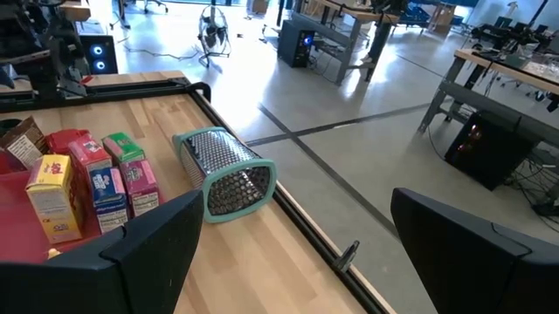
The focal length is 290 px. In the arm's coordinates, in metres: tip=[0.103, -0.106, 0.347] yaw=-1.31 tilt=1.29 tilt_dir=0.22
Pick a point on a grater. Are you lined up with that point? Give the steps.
Grater: pixel (218, 161)
Where the gripper would land if lowered vertically: below the image
Offset right in the image ≈ -0.082 m
Offset up in the image ≈ 0.325 m
Image right, in the arm's axes = (cos(yaw), sin(yaw)) = (cos(-1.31), sin(-1.31)) = (0.258, -0.966)
Image up, in the arm's axes = (-sin(yaw), cos(yaw)) = (0.966, 0.258)
Move = offset right × image right + offset up × image up = -0.082 × (0.258, -0.966) + 0.325 × (0.966, 0.258) = (0.293, 0.163) m
Goal = tip + move = (0.103, -0.106) + (0.293, 0.163) = (0.396, 0.057) m
Distance to move = √(0.293² + 0.163²) = 0.335 m
Lined up (within 0.02 m)? 0.335 ≥ 0.02, so no
